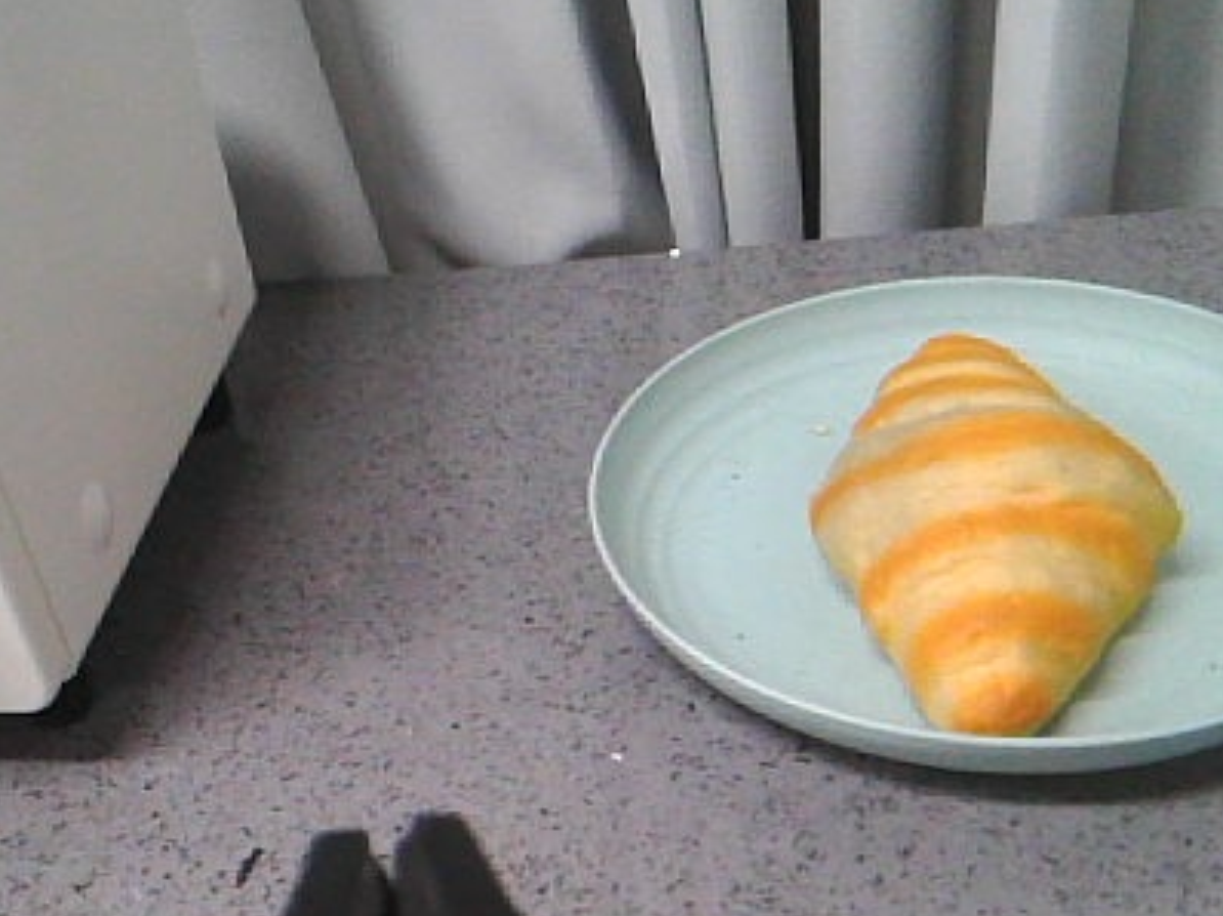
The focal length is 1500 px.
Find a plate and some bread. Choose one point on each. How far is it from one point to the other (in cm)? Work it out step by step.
Plate: pixel (729, 484), depth: about 44.5 cm
Bread: pixel (994, 527), depth: about 34.8 cm
Difference across the image: about 4.1 cm
Depth difference = 44.5 - 34.8 = 9.7 cm
Straight-line distance = sqrt(difference across the image^2 + depth difference^2) = sqrt(4.1^2 + 9.7^2) = 10.5 cm
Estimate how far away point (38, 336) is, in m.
0.371
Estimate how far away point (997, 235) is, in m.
0.541
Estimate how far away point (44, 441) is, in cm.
37.4
